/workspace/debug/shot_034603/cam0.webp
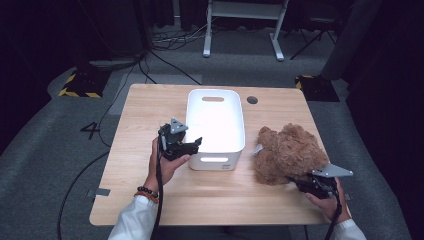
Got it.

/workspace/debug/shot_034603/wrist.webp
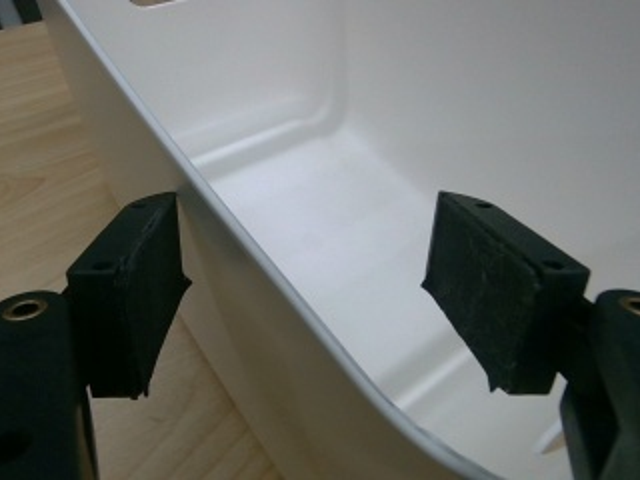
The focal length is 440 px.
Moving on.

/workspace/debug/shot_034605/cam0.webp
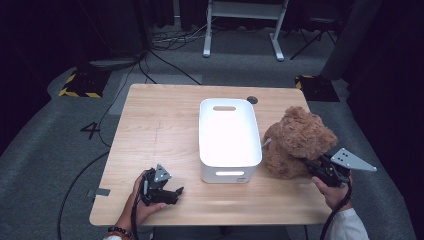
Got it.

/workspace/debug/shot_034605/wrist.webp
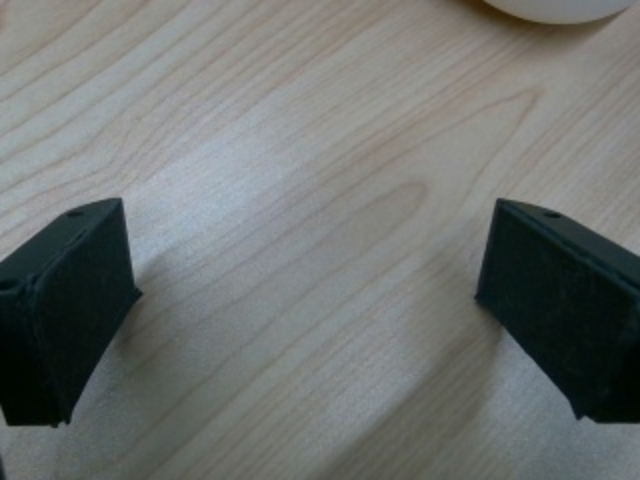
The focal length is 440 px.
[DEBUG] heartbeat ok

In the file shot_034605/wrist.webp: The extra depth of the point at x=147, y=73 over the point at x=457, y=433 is 0.030 m.
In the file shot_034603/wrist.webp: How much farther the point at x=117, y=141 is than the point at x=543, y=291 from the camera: 0.080 m.
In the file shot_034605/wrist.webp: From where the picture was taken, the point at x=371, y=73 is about 0.133 m away.
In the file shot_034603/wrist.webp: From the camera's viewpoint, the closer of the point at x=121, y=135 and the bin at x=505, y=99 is the point at x=121, y=135.
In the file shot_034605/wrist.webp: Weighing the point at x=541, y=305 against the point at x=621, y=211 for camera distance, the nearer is the point at x=541, y=305.
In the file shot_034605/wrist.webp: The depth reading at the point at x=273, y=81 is 0.128 m.
